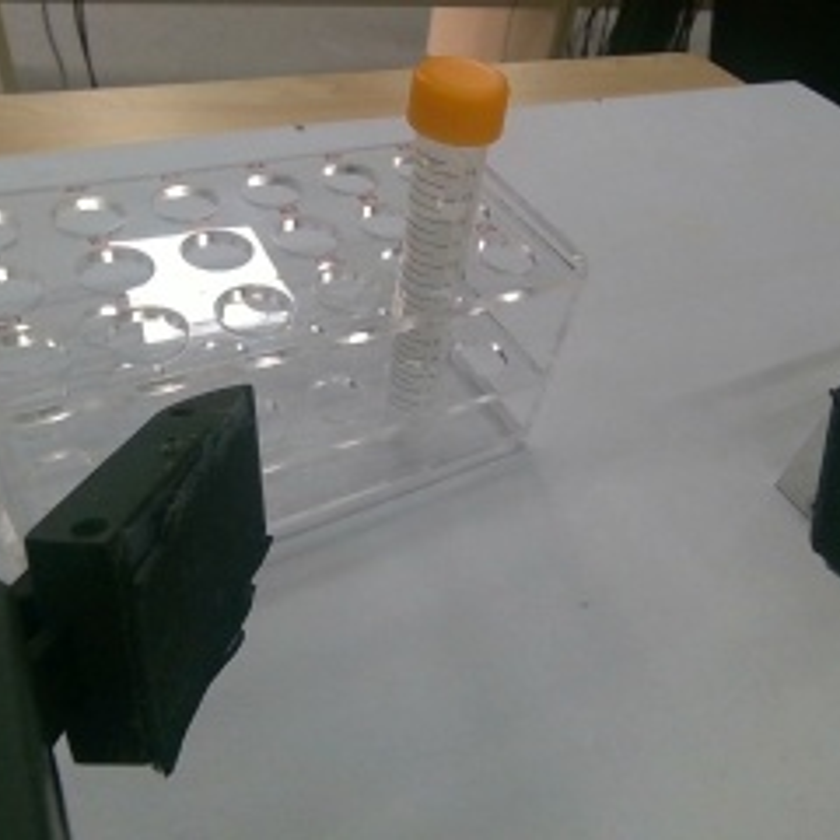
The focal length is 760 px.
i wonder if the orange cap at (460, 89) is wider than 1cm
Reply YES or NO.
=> YES
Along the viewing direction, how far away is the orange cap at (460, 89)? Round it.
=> Roughly 15cm from the viewpoint.
